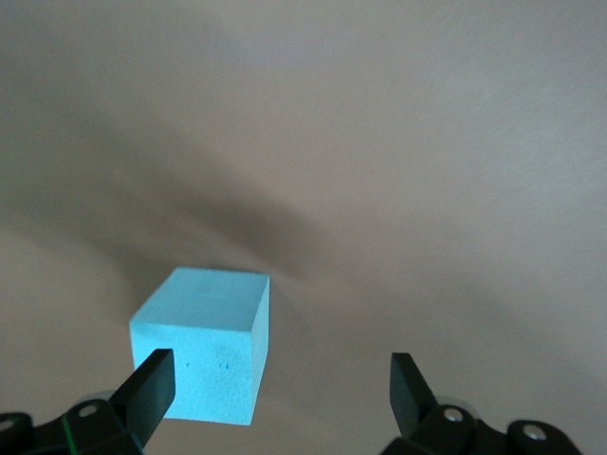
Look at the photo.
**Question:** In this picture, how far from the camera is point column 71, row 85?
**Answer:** 0.187 m

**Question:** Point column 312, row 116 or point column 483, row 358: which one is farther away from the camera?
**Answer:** point column 483, row 358

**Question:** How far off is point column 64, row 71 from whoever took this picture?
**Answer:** 0.185 m

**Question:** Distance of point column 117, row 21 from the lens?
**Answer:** 0.175 m

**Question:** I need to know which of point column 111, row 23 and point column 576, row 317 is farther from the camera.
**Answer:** point column 576, row 317

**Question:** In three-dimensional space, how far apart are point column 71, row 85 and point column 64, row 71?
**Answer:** 0.007 m

